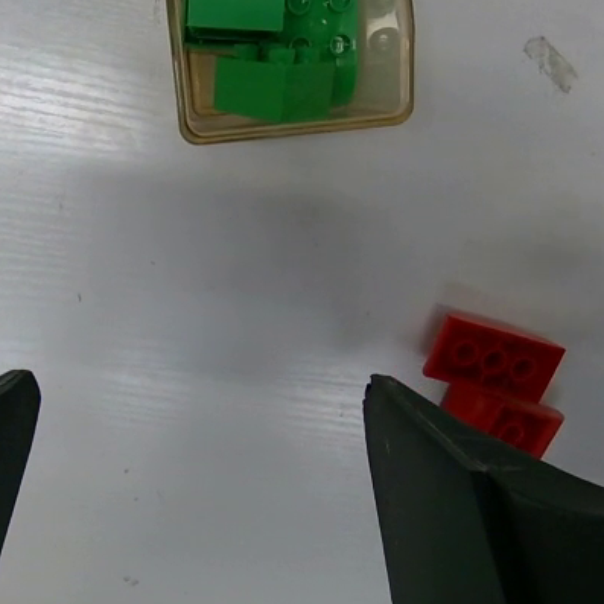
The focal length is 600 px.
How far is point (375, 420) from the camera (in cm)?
13.6
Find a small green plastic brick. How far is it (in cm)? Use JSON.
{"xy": [277, 89], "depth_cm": 20.2}
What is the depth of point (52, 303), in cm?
28.2
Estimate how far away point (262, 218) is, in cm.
27.6
